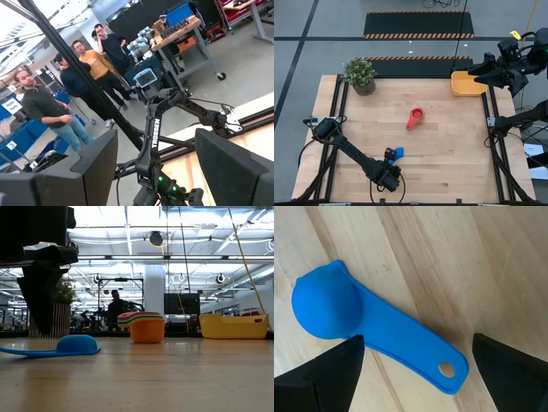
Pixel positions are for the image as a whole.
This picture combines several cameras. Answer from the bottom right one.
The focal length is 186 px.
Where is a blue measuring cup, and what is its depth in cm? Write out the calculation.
Pixel: (375, 329)
Opposite edges: (300, 277), (452, 394)
Size in the image = sqrt((452 - 300)**2 + (394 - 277)**2) = 192 px
True size ~ 11.5 cm
Distance = focal length * true size / size in the image = 186 * 11.5 / 192 = 11.1 cm
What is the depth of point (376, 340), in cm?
11.7
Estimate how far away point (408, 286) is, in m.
0.103
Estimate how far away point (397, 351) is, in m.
0.115
